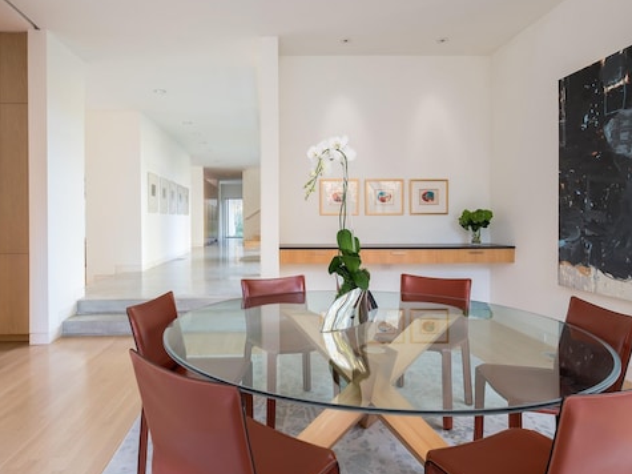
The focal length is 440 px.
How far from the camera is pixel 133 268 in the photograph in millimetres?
7516

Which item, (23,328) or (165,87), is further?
(165,87)

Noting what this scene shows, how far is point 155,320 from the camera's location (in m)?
2.08

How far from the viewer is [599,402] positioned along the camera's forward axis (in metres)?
0.96

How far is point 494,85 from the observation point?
5.18 m

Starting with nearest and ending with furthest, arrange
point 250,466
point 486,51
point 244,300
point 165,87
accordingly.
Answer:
point 250,466, point 244,300, point 486,51, point 165,87

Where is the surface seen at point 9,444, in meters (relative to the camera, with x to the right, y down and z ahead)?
(-1.67, 1.13, 2.30)

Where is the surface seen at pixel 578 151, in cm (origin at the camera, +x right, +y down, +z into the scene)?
(215, -70, 375)

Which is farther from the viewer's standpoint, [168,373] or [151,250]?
[151,250]

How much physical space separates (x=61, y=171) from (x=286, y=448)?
169 inches

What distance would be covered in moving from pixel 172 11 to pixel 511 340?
3.80 m

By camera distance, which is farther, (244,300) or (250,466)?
(244,300)

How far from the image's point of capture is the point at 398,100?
17.0ft

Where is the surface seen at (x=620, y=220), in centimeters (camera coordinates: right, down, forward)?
(220, -12, 331)

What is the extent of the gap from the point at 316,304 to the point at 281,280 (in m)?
0.52

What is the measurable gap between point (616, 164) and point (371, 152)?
95.4 inches

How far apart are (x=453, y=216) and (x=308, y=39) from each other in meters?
2.57

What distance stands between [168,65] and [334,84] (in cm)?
203

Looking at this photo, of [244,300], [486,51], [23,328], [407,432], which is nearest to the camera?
[407,432]

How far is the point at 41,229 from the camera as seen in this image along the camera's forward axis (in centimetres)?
423

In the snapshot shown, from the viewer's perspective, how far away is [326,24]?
4257 millimetres

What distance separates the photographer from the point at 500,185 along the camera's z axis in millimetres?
5026

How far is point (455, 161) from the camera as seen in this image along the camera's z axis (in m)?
5.25
